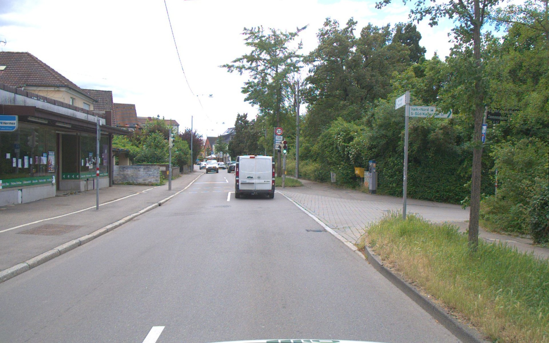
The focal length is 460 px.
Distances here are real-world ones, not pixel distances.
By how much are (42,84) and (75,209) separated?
25.9 m

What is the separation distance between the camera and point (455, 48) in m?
6.22

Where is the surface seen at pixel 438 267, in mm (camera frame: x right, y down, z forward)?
(2104, 1246, 6076)

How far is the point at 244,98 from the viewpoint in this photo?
37.1 m

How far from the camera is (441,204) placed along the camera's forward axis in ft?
73.4

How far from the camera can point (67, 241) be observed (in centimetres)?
990

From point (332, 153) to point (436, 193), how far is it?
8.62 m

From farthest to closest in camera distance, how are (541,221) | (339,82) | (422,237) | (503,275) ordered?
1. (339,82)
2. (541,221)
3. (422,237)
4. (503,275)

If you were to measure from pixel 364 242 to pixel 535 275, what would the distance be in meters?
3.95

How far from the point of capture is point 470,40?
6.51 meters

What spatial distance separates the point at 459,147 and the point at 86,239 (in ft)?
61.7

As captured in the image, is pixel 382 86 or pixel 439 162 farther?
pixel 382 86

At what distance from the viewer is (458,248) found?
7.00m

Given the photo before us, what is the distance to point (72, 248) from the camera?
917cm

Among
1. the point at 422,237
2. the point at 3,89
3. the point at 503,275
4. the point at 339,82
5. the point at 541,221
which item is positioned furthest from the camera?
the point at 339,82

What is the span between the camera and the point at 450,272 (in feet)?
18.9

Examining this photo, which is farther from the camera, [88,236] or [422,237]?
[88,236]

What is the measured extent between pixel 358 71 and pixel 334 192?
36.3ft

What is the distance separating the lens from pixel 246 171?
67.8 feet

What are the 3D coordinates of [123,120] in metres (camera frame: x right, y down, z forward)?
(-24.61, -7.26, 72.93)

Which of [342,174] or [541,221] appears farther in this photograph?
[342,174]

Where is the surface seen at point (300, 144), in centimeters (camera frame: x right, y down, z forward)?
(250, -261, 5228)

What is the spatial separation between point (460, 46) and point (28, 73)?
1629 inches
